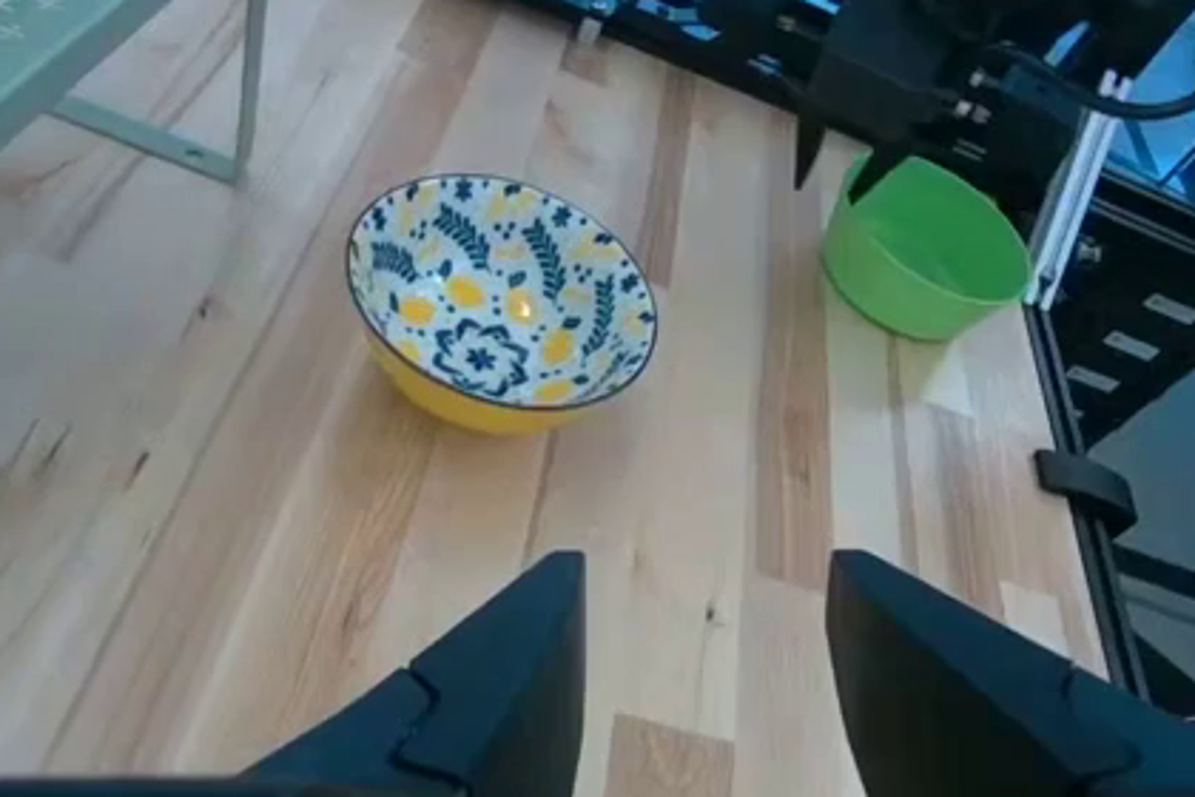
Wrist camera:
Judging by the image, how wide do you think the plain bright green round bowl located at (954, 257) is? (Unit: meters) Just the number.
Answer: 0.113
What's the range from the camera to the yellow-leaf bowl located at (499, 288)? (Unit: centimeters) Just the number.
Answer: 40.2
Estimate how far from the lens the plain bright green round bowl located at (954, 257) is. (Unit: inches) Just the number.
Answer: 21.6
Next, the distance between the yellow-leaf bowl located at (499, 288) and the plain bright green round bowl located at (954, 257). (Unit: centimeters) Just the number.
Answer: 29.3
